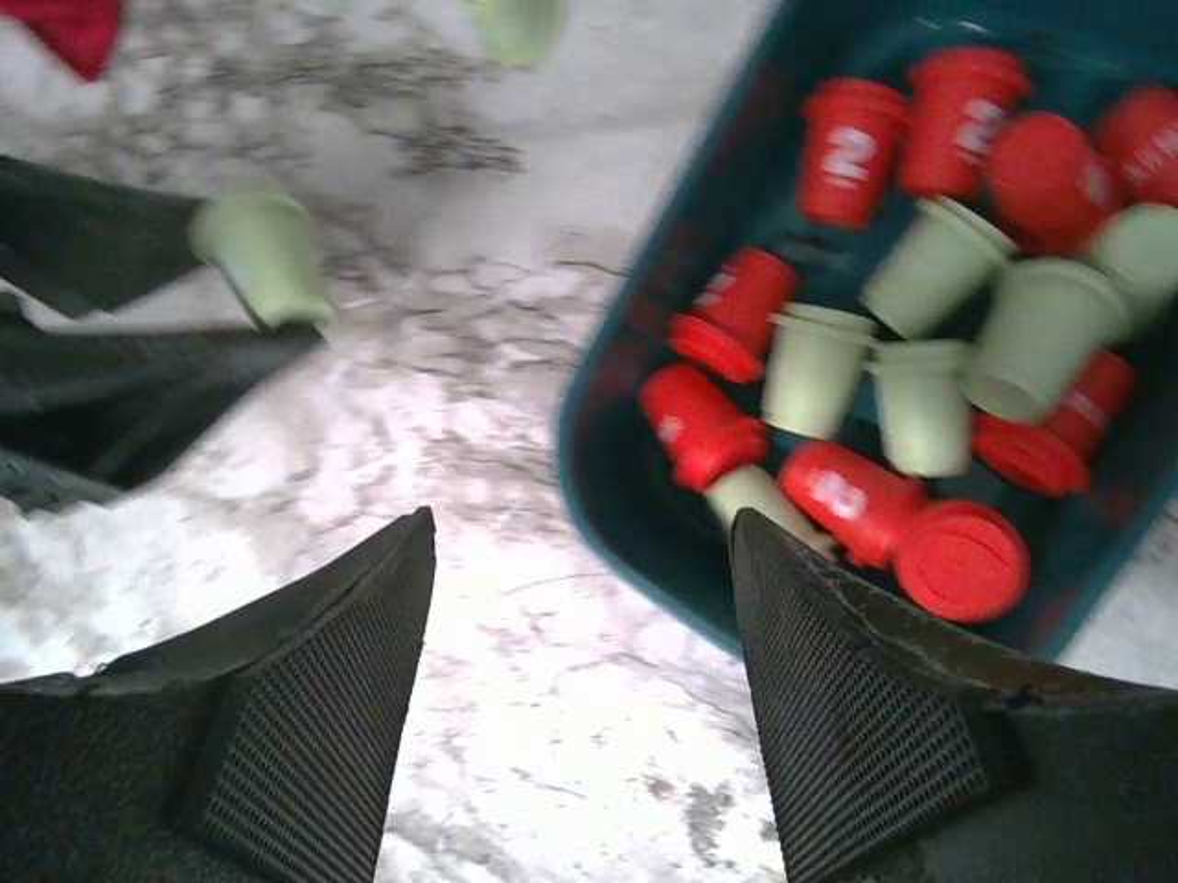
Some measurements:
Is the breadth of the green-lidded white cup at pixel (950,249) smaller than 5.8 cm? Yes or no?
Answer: Yes
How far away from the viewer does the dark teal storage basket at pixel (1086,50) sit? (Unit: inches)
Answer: 9.7 in
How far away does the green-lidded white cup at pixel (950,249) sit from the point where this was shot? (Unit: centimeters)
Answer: 23.4 cm
